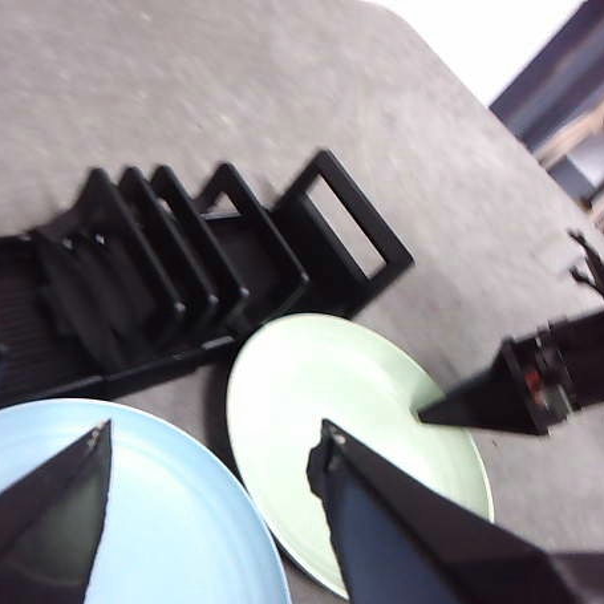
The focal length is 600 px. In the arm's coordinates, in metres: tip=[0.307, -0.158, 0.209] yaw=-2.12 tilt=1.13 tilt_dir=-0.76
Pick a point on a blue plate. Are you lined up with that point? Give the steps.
Blue plate: pixel (186, 564)
Spot straight below the gripper: below the image
Gap right in the image ~ 0.067 m
Gap up in the image ~ 0.053 m
Image right, in the arm's axes = (cos(yaw), sin(yaw)) = (cos(-2.12), sin(-2.12)) = (-0.522, -0.853)
Image up, in the arm's axes = (-sin(yaw), cos(yaw)) = (0.853, -0.522)
Move = gap right * image right + gap up * image up = 0.067 * (-0.522, -0.853) + 0.053 * (0.853, -0.522) = (0.010, -0.085) m
Goal = tip + move = (0.307, -0.158) + (0.010, -0.085) = (0.317, -0.243) m
Distance to move = sqrt(0.010**2 + (-0.085)**2) = 0.086 m
Lined up (within 0.02 m)? 0.086 >= 0.02, so no
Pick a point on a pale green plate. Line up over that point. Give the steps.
Pale green plate: pixel (309, 368)
Spot straight below the gripper: below the image
Gap right in the image ~ 0.155 m
Gap up in the image ~ 0.200 m
Image right, in the arm's axes = (cos(yaw), sin(yaw)) = (cos(-2.12), sin(-2.12)) = (-0.522, -0.853)
Image up, in the arm's axes = (-sin(yaw), cos(yaw)) = (0.853, -0.522)
Move = gap right * image right + gap up * image up = 0.155 * (-0.522, -0.853) + 0.200 * (0.853, -0.522) = (0.090, -0.237) m
Goal = tip + move = (0.307, -0.158) + (0.090, -0.237) = (0.397, -0.395) m
Distance to move = sqrt(0.090**2 + (-0.237)**2) = 0.254 m
Lined up before the move (within 0.02 m)? 0.254 >= 0.02, so no
